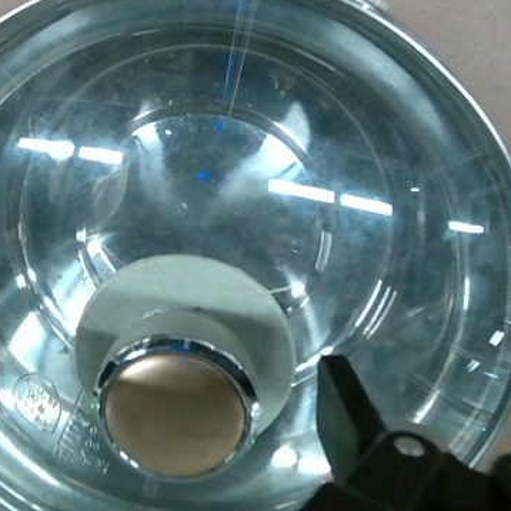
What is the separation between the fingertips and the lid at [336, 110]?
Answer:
approximately 0.109 meters
